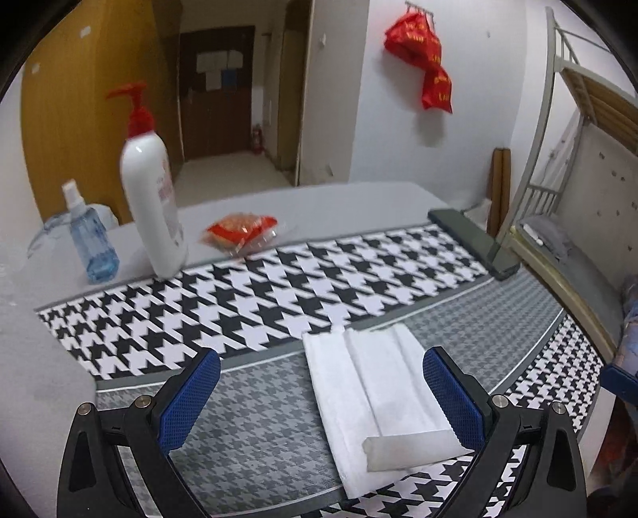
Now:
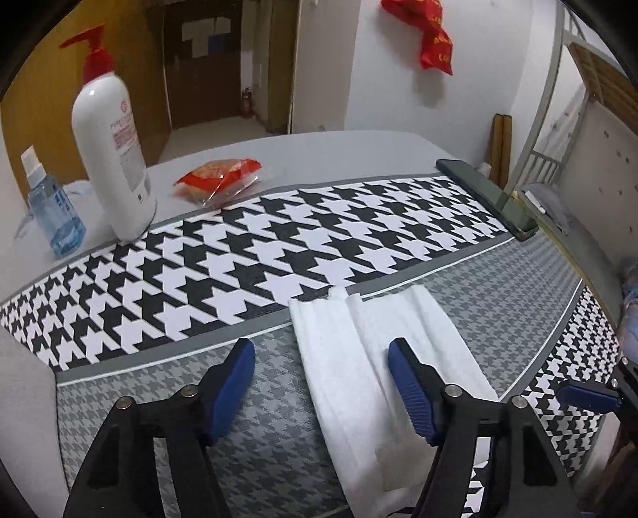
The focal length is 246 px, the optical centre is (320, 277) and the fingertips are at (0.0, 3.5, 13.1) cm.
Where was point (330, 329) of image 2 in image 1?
[332, 355]
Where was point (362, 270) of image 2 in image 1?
[357, 312]
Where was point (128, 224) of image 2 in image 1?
[167, 266]
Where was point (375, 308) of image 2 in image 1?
[365, 340]
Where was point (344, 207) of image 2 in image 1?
[345, 260]
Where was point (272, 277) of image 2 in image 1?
[288, 316]
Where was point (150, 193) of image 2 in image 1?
[183, 238]
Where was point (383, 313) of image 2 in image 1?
[371, 344]
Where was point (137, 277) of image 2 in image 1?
[176, 309]
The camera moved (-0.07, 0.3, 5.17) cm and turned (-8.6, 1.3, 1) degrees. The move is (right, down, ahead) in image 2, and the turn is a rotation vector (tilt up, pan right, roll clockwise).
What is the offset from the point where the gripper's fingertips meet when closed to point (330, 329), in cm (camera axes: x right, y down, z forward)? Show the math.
In image 1: (332, 355)
Lens distortion: too large to triangulate
Depth by eye ≈ 12.5 cm
Right of the camera = (x − centre x) × depth / focal length = (330 − 320) × 12.5 / 246 = 0.5 cm
Down from the camera = (y − centre y) × depth / focal length = (329 − 277) × 12.5 / 246 = 2.6 cm
From the fingertips = (right, down, depth) − fingertips = (0.5, 2.6, 12.5) − (0.0, 3.5, 13.1) = (0.5, -0.9, -0.6) cm
Between the fingers? yes
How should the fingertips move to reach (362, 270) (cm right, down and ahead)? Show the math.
In image 1: (357, 312)
Lens distortion: too large to triangulate
Depth by eye ≈ 16.7 cm
Right of the camera = (x − centre x) × depth / focal length = (362 − 320) × 16.7 / 246 = 2.9 cm
Down from the camera = (y − centre y) × depth / focal length = (270 − 277) × 16.7 / 246 = -0.5 cm
From the fingertips = (right, down, depth) − fingertips = (2.9, -0.5, 16.7) − (0.0, 3.5, 13.1) = (2.9, -4.0, 3.6) cm
Between the fingers? no
